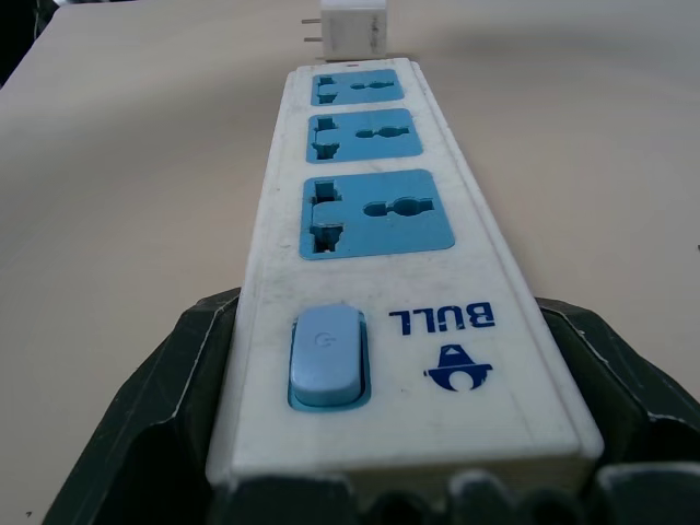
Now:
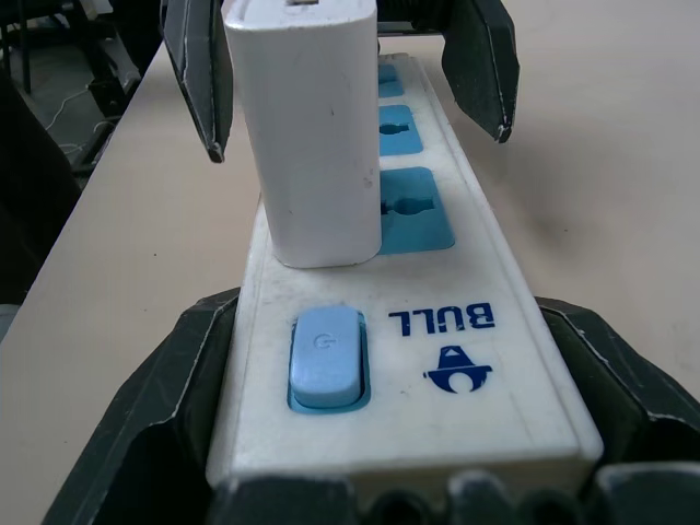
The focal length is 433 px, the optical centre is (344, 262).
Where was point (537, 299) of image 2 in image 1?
on the gripper
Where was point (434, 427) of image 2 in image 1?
moved
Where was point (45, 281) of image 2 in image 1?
out of view
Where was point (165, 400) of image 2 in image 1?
on the gripper
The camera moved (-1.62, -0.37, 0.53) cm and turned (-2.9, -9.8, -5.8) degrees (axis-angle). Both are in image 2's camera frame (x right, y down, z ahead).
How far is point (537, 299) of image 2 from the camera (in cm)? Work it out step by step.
In image 1: it moves with the camera, so can't triangulate
Depth by eye: about 8.7 cm
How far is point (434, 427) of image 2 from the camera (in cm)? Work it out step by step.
In image 1: it moved, so can't triangulate
Depth by eye: about 6.1 cm
